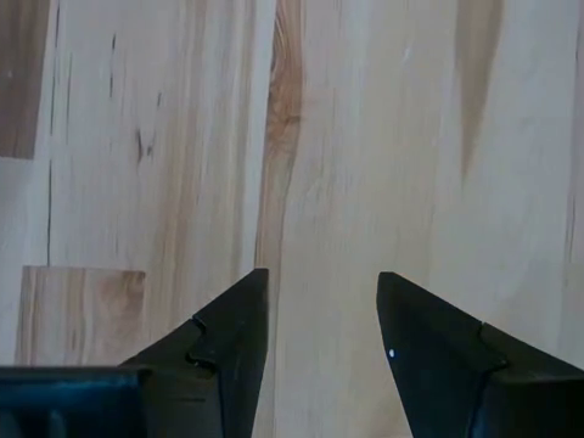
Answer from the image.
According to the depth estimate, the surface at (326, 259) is 18.8 cm from the camera.
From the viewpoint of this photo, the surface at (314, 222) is 18.7 cm away.
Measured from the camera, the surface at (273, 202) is 18.1 cm away.
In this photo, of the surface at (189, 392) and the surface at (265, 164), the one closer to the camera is the surface at (189, 392).
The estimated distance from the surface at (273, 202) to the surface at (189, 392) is 14.1 cm.
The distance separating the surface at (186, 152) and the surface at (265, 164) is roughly 3.5 cm.
